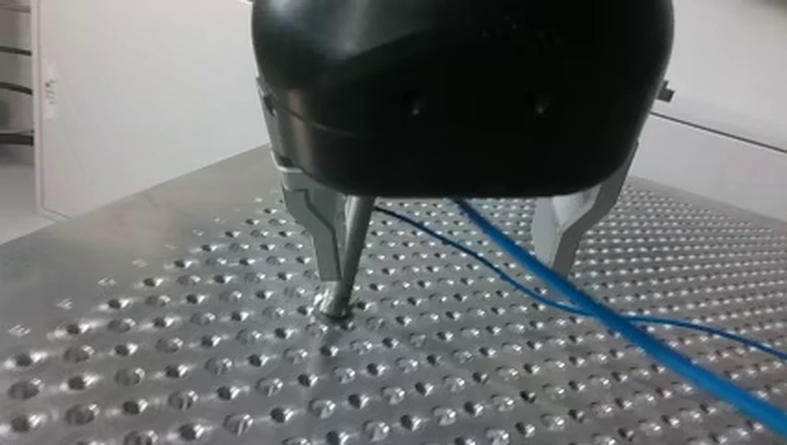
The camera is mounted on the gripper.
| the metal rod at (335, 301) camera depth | 9.6 inches. |
